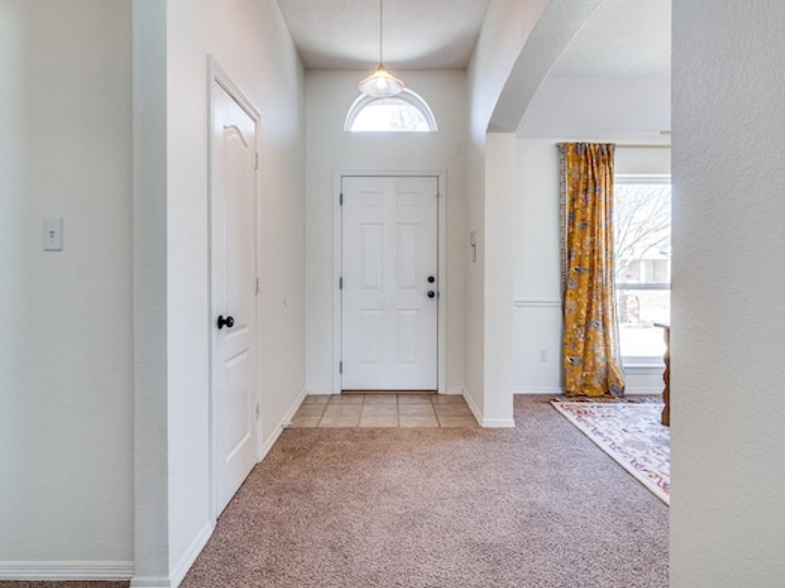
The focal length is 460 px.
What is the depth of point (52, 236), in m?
1.633
